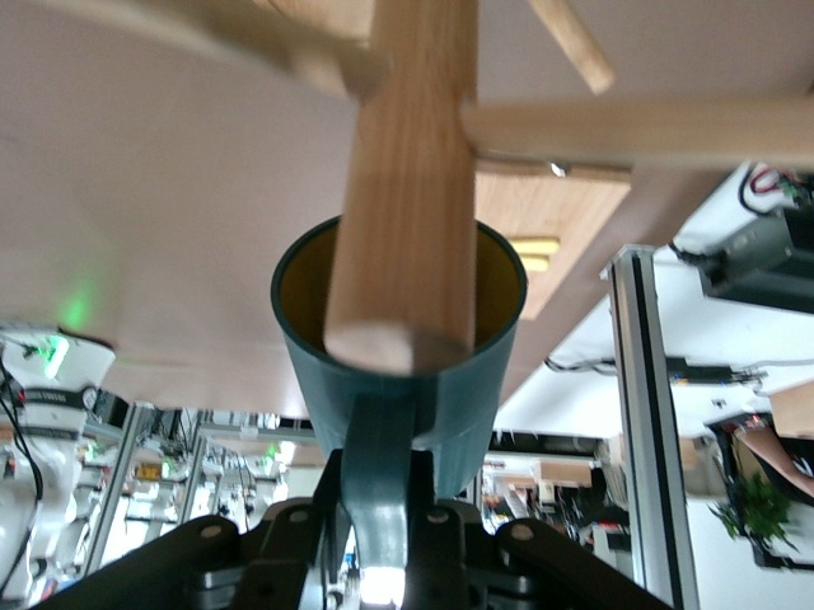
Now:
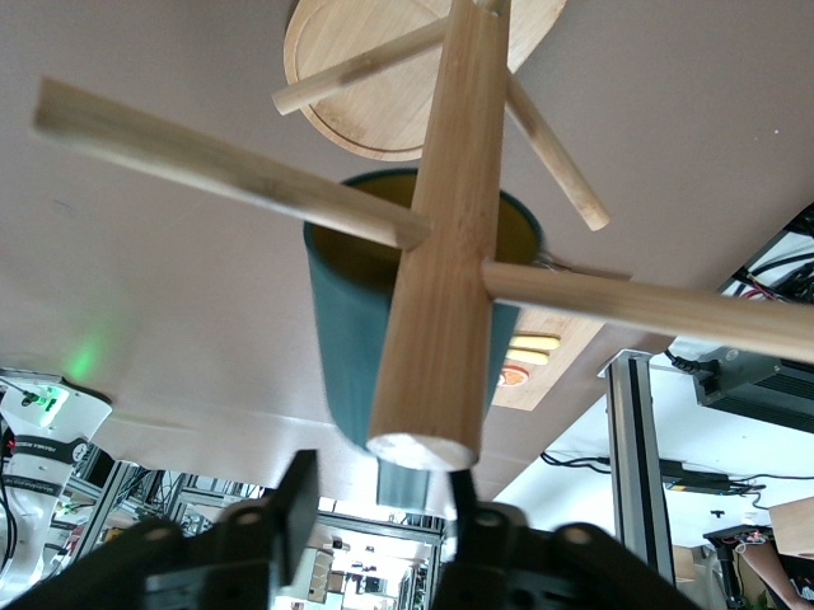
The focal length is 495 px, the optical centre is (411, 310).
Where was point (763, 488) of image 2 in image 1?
[764, 375]
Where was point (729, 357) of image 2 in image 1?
[737, 246]
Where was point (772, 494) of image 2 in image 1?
[773, 381]
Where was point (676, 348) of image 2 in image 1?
[681, 241]
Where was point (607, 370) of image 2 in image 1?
[610, 269]
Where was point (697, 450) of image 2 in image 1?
[702, 344]
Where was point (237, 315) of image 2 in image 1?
[221, 246]
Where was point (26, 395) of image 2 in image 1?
[25, 349]
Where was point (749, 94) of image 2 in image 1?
out of view
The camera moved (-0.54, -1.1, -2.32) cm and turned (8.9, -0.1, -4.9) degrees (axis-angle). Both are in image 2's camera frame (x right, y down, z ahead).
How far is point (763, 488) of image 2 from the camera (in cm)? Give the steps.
In image 1: (764, 375)
Lens distortion: small
With the camera's turn undone = (764, 375) rotated by (-8.9, 0.1, 4.9) degrees = (768, 487)
Shift in x = 768 - 763 = 5 px, too small to triangulate
Depth by eye ≈ 98.4 cm
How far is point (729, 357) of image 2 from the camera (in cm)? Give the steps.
In image 1: (737, 246)
Lens distortion: small
With the camera's turn undone = (737, 246) rotated by (-8.9, 0.1, 4.9) degrees = (738, 351)
Shift in x = 738 - 729 = 9 px, too small to triangulate
Depth by eye ≈ 57.2 cm
